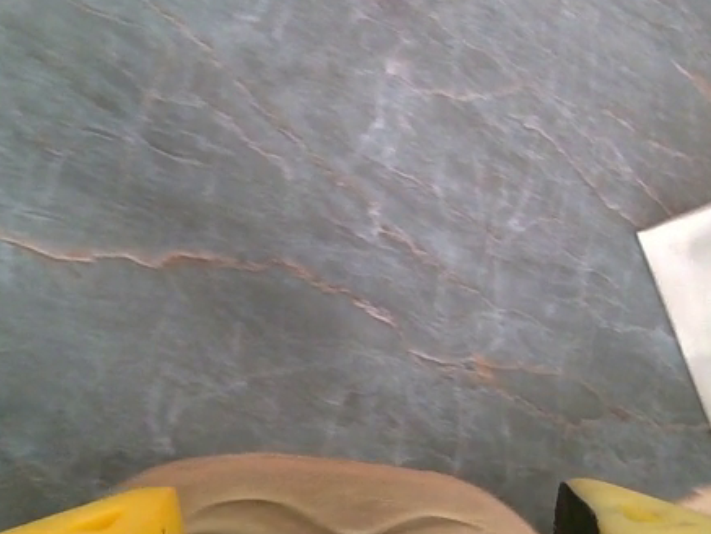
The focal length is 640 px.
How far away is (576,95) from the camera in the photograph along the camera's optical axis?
264mm

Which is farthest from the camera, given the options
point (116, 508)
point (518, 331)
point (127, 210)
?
point (518, 331)

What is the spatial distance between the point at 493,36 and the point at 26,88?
0.168 metres

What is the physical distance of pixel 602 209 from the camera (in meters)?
0.255

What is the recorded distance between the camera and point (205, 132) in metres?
0.181

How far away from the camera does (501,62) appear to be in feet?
0.810

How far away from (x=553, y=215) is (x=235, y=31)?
131 millimetres

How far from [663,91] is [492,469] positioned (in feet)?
0.660

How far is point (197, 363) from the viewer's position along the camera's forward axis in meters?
0.165

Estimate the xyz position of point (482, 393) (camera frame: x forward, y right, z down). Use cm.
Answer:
(20.5, 4.1, 4.1)

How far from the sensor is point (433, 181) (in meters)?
0.217

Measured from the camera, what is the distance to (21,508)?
0.139 m

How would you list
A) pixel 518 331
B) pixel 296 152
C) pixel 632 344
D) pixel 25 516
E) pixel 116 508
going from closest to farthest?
pixel 116 508 < pixel 25 516 < pixel 296 152 < pixel 518 331 < pixel 632 344

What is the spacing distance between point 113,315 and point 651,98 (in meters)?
0.251

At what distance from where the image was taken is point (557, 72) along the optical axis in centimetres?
26.1

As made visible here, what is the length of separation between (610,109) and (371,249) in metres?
0.143

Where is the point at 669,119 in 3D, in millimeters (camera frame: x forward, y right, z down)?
(292, 145, -68)

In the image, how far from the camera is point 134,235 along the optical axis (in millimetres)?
165

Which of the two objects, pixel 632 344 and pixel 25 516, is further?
pixel 632 344

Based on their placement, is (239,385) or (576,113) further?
(576,113)

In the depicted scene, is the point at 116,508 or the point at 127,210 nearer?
the point at 116,508

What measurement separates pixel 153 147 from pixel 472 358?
0.380ft

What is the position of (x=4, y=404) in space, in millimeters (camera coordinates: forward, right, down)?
(142, -78, 31)
